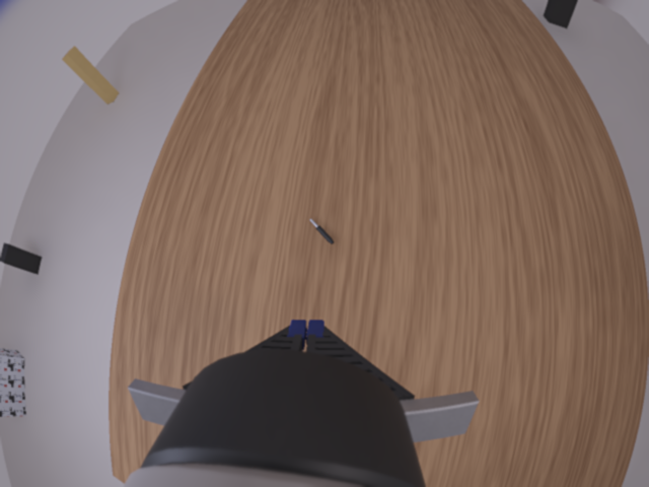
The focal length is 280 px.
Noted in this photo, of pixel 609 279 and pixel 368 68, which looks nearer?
pixel 609 279

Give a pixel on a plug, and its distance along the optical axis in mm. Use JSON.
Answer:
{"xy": [322, 232], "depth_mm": 407}

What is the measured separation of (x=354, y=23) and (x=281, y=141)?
0.436 m

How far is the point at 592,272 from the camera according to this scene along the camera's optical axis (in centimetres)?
31.0

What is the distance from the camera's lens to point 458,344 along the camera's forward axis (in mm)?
331

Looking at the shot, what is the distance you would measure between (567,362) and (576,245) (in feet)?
0.619

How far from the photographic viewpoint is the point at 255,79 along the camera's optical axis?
0.564 metres

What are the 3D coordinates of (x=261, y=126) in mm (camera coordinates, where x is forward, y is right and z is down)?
(508, -124, -229)

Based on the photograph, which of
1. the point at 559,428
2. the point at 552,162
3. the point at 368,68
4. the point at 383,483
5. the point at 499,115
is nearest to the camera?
the point at 383,483

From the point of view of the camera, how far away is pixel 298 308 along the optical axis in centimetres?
38.7

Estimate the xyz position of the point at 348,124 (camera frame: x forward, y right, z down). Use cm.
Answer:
(47.1, 4.3, -21.3)

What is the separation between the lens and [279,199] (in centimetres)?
44.7

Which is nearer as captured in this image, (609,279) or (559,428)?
(559,428)

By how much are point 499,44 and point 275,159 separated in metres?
0.640

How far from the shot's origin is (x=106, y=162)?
182.8 centimetres

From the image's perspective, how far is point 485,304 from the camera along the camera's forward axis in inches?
13.37

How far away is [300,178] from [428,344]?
12.58 inches

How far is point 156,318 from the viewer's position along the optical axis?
1.390 feet
